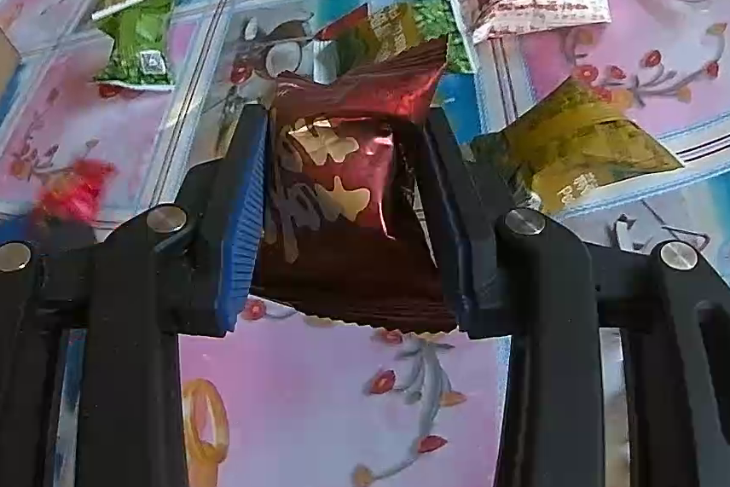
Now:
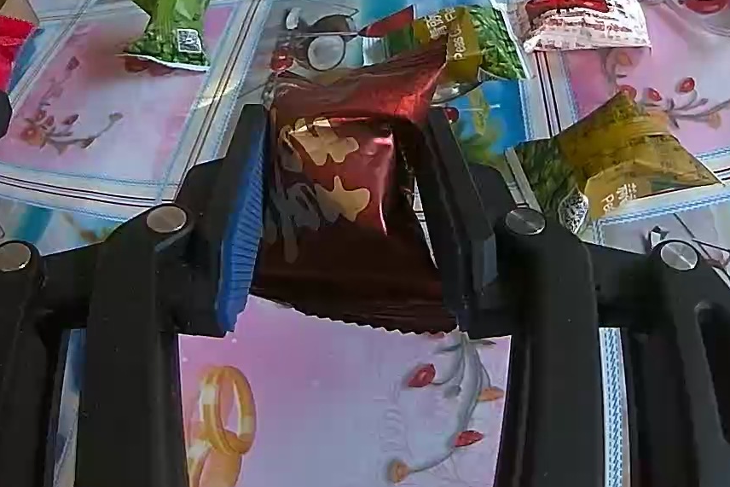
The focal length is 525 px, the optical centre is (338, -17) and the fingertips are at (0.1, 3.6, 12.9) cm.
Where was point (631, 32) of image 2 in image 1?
[587, 9]
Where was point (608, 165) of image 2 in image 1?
[553, 158]
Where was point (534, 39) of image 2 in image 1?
[484, 27]
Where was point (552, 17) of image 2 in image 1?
[501, 2]
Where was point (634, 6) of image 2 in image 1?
out of view
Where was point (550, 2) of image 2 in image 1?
out of view
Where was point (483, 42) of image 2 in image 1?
[426, 37]
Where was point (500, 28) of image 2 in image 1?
[447, 19]
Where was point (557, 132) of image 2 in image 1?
[507, 124]
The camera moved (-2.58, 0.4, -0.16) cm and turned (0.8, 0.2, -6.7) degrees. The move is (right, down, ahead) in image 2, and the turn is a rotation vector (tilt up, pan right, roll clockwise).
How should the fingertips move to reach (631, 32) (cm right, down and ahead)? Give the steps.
Same point in image 1: (587, 9)
Lens distortion: too large to triangulate
Depth ≈ 19.6 cm
Right of the camera ≈ 12.4 cm
Down from the camera ≈ 2.1 cm
Offset = (right, down, depth) - fingertips = (12.4, 2.1, 19.6) - (0.1, 3.6, 12.9) = (12.3, -1.5, 6.7) cm
Between the fingers? no
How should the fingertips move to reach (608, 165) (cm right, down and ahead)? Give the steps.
Same point in image 1: (553, 158)
Lens distortion: too large to triangulate
Depth ≈ 13.5 cm
Right of the camera ≈ 8.1 cm
Down from the camera ≈ 5.4 cm
Offset = (right, down, depth) - fingertips = (8.1, 5.4, 13.5) - (0.1, 3.6, 12.9) = (8.0, 1.8, 0.6) cm
Between the fingers? no
